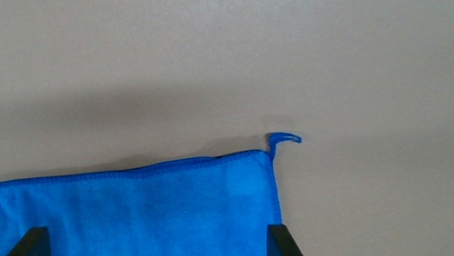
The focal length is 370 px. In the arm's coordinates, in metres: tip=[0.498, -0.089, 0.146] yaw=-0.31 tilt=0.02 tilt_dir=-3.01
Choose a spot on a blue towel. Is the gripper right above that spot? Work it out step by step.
Blue towel: at (160, 243)
Spot straight below the gripper: (171, 147)
Gap right in the picture ≈ -0.012 m
Gap up in the picture ≈ -0.085 m
Picture right, in the arm's axes = (cos(yaw), sin(yaw)) = (cos(-0.31), sin(-0.31)) = (0.952, -0.305)
Picture up, in the arm's axes = (-sin(yaw), cos(yaw)) = (0.305, 0.952)
Move = gap right · picture right + gap up · picture up = -0.012 · (0.952, -0.305) + (-0.085) · (0.305, 0.952) = (-0.037, -0.077) m
Goal = tip + move = (0.498, -0.089) + (-0.037, -0.077) = (0.461, -0.166) m
Length of the move = √((-0.037)² + (-0.077)²) = 0.085 m
Lined up (within 0.02 m)? 0.085 ≥ 0.02, so no
